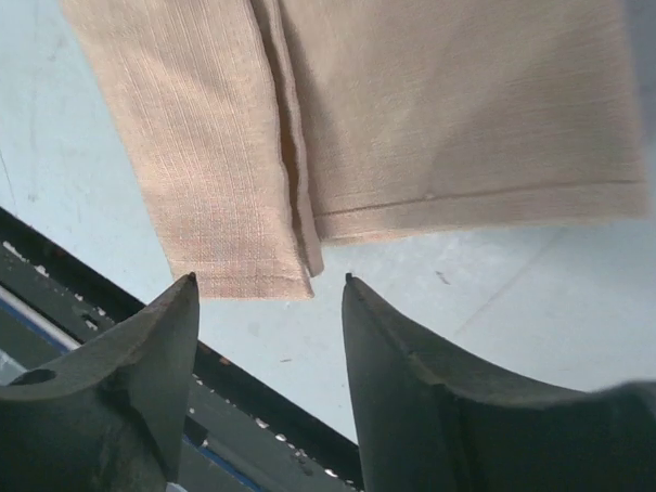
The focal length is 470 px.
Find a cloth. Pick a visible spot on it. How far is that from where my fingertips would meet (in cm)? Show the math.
Where the fingertips would meet: at (270, 285), depth ~ 14.9 cm
Cloth: at (349, 106), depth ~ 16.0 cm
Forward = object depth - fingertip depth = 16.0 - 14.9 = 1.1 cm
Right of the fingertips ~ 2.7 cm
Down from the fingertips ~ -6.0 cm
Straight-line distance = sqrt(forward**2 + right**2 + down**2) = sqrt(1.1**2 + 2.7**2 + (-6.0)**2) = 6.7 cm
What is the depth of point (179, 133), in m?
0.186
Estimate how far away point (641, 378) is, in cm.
16.0
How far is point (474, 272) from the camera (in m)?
0.169
